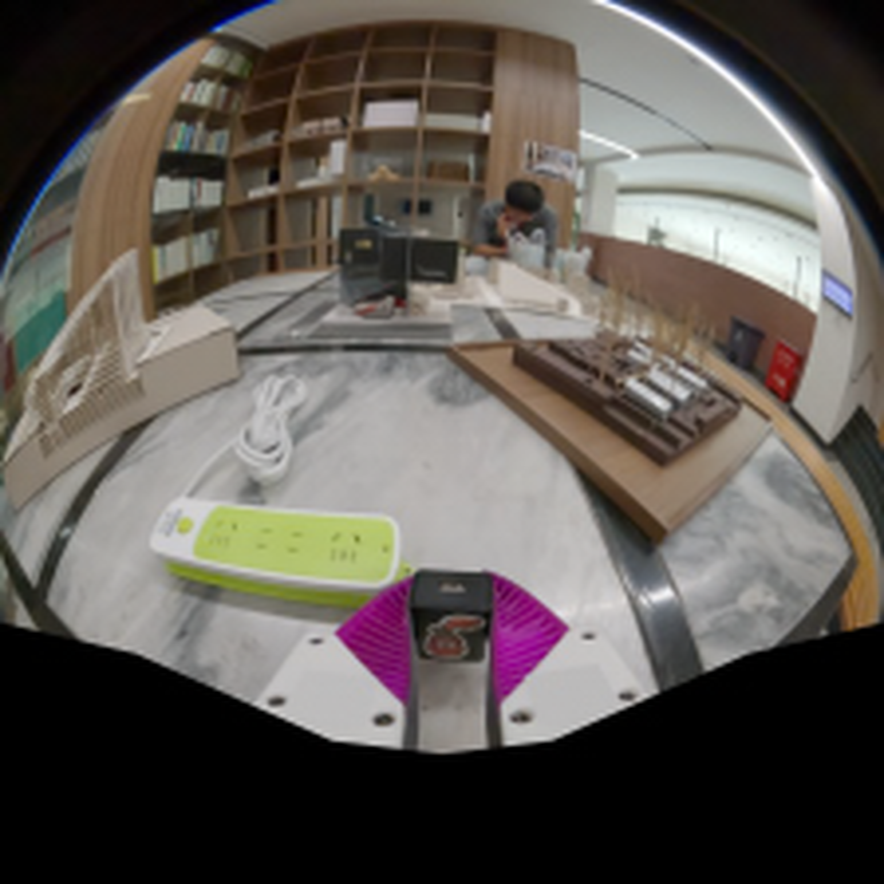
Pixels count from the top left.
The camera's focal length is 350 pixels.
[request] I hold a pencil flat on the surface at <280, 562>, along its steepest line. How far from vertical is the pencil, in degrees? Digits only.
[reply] 88
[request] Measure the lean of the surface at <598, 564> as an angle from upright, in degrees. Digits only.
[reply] 90
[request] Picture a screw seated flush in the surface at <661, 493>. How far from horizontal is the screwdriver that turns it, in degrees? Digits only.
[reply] 89
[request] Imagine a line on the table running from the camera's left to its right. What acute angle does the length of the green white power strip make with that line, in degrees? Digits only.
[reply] 2
